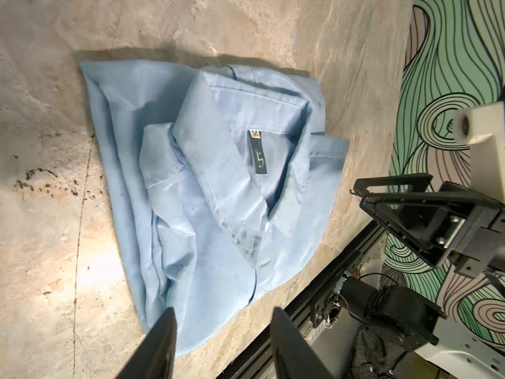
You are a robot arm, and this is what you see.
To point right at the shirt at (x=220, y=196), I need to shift 0.1 centimeters left and 1.1 centimeters up.
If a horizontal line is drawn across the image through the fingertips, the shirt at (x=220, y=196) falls above it.
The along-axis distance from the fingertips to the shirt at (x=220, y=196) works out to 8.4 centimeters.
